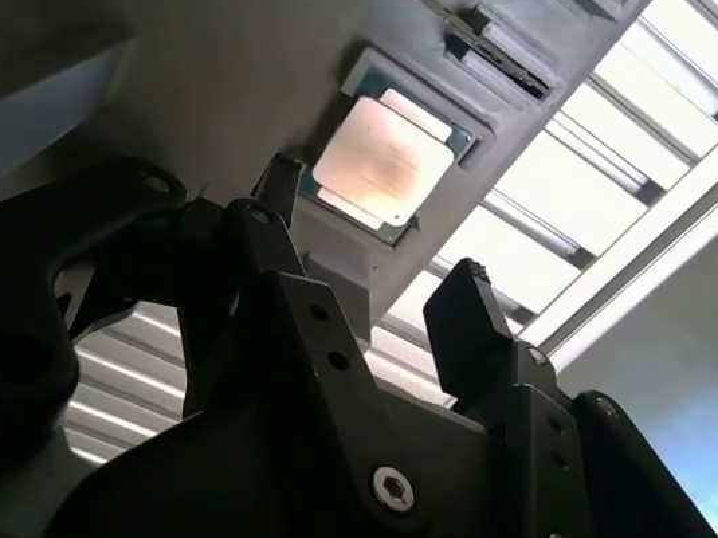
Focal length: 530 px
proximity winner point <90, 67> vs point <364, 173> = Point <90, 67>
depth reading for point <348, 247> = 22.9 cm
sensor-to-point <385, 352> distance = 27.4 cm
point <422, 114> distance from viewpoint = 18.7 cm
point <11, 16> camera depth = 17.7 cm
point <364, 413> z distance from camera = 7.2 cm
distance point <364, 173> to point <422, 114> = 3.0 cm
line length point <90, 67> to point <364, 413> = 14.3 cm
